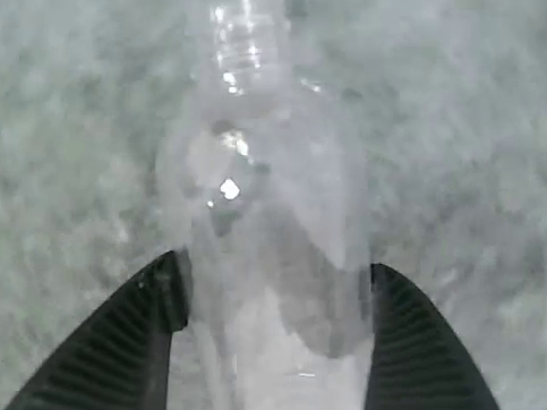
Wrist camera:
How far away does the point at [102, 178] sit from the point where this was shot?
I'd say 5.0 in.
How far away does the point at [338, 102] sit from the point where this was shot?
I'd say 4.8 in.
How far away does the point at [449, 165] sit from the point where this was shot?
I'd say 5.2 in.
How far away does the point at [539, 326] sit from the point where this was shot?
I'd say 6.1 in.
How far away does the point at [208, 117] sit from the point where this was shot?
I'd say 4.7 in.
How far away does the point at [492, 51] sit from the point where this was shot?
I'd say 4.7 in.
